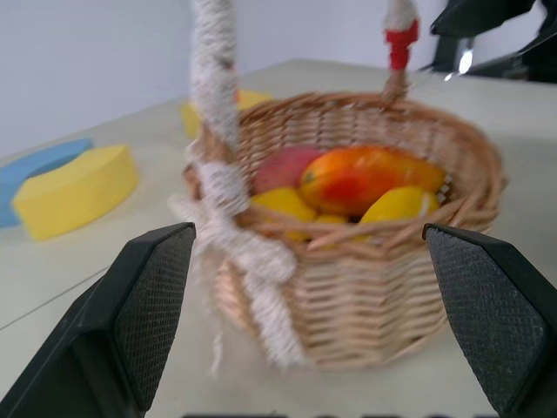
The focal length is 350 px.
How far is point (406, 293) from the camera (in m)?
0.17
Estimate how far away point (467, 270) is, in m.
0.08
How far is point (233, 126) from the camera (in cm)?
13.9
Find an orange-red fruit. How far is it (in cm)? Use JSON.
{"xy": [346, 178], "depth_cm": 23.4}
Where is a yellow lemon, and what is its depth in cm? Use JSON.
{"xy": [285, 200], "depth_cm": 25.2}
